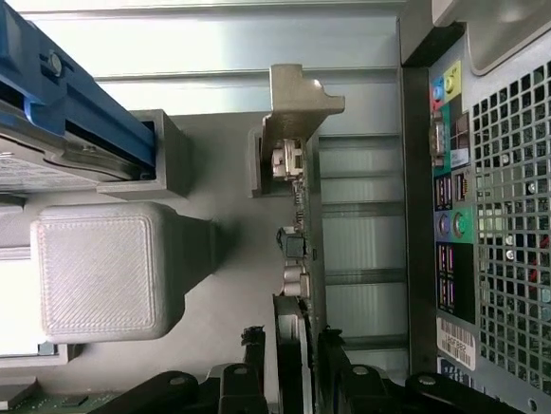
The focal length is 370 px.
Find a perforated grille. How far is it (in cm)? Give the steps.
Position in the image: (524, 125)
Endpoints: (524, 76), (524, 380)
Span in pixels = 380 - 76 = 304 px
Actual span ≈ 11.1 cm
Depth = focal length * actual span / span in pixels = 370 * 11.1 / 304 = 13.5 cm
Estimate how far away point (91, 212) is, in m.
0.08
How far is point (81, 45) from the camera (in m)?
0.22
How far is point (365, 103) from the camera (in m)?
0.22
